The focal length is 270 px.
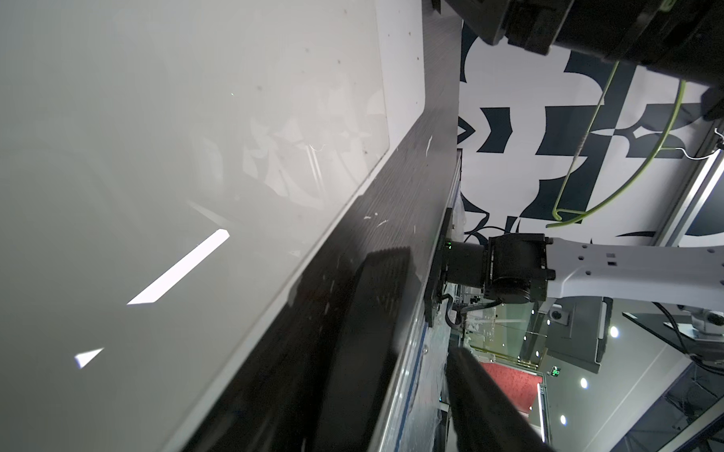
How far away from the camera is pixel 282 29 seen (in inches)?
2.71

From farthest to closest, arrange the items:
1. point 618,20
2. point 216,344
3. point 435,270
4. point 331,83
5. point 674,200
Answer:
point 674,200 > point 435,270 > point 618,20 > point 331,83 > point 216,344

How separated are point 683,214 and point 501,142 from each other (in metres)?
0.372

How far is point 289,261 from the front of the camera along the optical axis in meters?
0.088

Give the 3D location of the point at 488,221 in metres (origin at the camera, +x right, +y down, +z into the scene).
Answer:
(0.338, -0.014, 0.695)

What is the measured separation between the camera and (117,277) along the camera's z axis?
0.047 m

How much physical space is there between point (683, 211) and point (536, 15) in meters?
0.668

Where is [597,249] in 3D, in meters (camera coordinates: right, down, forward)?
(0.293, 0.027, 0.319)

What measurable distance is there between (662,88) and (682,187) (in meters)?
0.197

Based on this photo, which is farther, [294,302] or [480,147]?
[480,147]

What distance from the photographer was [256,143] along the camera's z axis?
6.7 cm

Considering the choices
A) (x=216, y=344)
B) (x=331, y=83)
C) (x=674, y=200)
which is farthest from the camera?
(x=674, y=200)

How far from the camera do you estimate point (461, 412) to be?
79mm

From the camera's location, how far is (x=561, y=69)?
0.483m

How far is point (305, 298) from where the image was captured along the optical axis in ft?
0.336

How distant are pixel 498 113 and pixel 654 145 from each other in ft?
0.880

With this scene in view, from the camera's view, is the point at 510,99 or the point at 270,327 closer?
the point at 270,327

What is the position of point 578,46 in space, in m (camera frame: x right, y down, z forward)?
(0.128, -0.100, 0.147)

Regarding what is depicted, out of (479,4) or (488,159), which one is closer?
(479,4)

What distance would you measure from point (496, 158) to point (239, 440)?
67.8 centimetres

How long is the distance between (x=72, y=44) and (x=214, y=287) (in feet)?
0.148

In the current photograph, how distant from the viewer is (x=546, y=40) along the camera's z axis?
130 mm

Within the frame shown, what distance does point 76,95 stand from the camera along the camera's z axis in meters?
0.039
